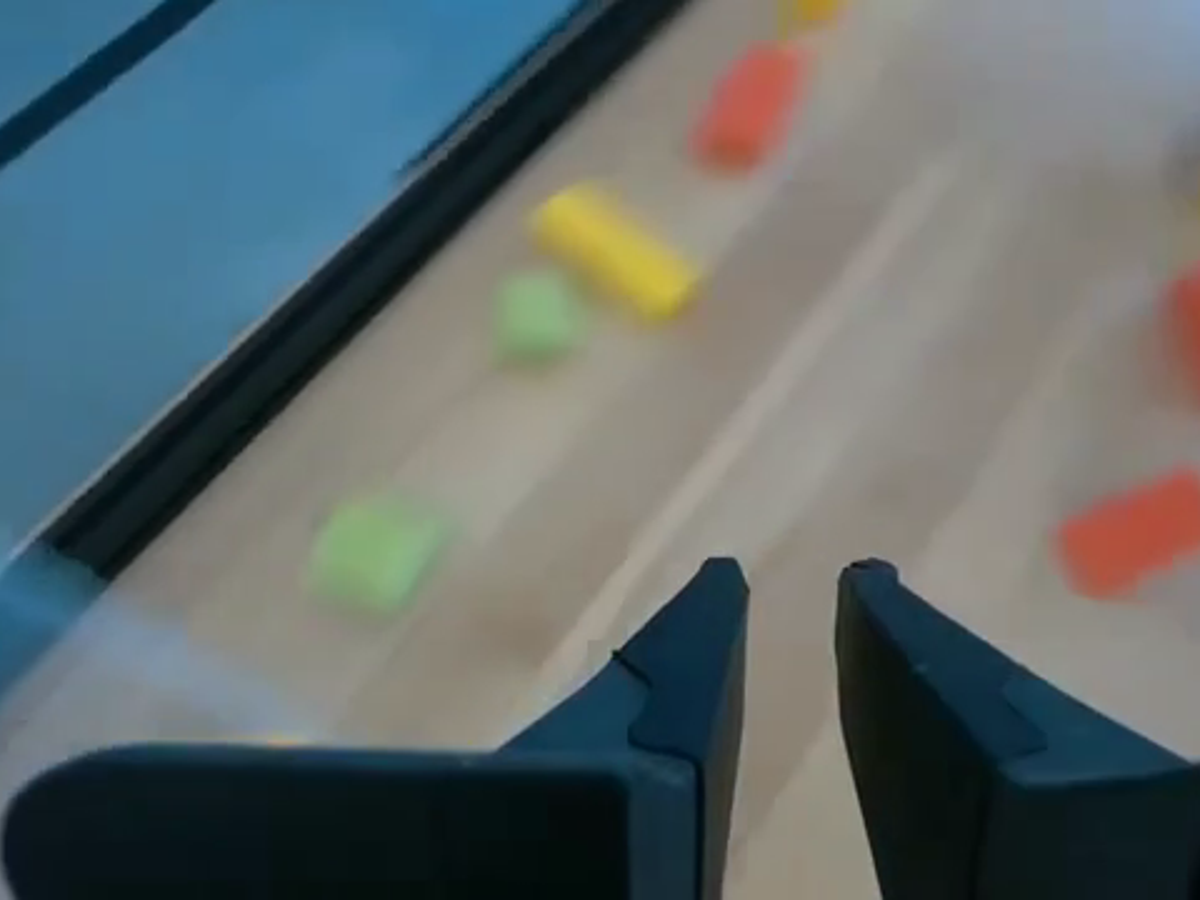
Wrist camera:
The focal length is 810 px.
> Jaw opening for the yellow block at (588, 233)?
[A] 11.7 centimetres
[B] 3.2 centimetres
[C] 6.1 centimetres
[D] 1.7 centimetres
B
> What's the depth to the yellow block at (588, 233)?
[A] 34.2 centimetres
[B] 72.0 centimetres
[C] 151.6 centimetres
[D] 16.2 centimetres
A
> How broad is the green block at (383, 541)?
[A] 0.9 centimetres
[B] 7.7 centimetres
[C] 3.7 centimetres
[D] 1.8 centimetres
C
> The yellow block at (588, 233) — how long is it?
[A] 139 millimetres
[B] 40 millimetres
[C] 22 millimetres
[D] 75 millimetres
D
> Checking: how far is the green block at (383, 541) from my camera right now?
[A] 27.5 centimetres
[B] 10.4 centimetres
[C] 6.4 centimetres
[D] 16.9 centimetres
A
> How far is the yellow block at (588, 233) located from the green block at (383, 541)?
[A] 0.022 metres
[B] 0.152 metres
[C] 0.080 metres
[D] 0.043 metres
B
